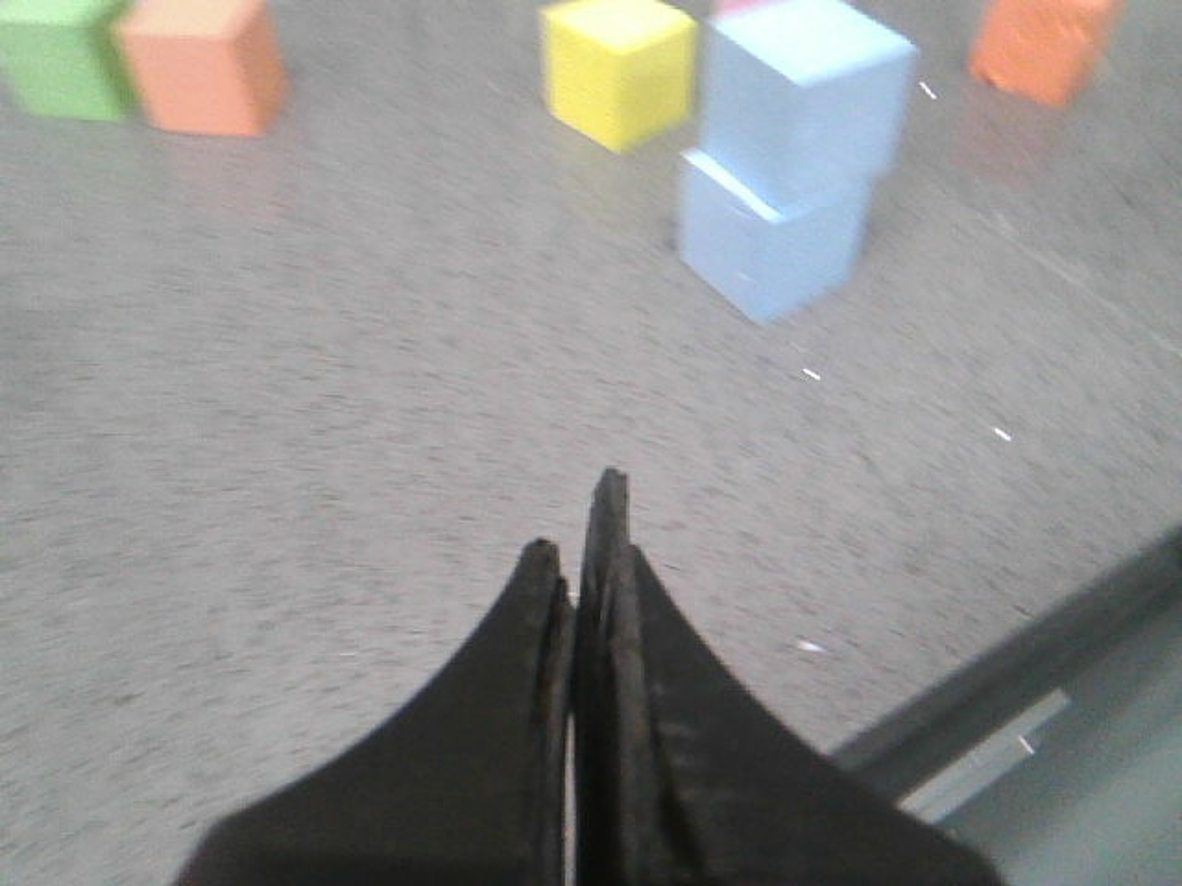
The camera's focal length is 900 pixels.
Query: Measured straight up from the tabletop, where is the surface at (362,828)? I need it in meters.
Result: It's 0.227 meters up.
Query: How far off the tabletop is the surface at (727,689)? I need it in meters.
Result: Its height is 0.207 meters.
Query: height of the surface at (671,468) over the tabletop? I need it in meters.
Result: It's 0.000 meters up.
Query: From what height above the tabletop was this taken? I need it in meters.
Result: The camera is at 0.287 meters.
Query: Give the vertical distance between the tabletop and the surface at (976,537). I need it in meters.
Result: It's 0.000 meters up.
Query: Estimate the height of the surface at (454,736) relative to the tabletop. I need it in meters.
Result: Its height is 0.216 meters.
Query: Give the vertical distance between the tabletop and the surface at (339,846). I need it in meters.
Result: Its height is 0.230 meters.
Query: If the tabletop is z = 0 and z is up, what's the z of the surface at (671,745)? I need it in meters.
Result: Its height is 0.216 meters.
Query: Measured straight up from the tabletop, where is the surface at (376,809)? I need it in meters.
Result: It's 0.225 meters up.
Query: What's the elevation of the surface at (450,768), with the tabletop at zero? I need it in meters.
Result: It's 0.220 meters up.
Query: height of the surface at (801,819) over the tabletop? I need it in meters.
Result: Its height is 0.222 meters.
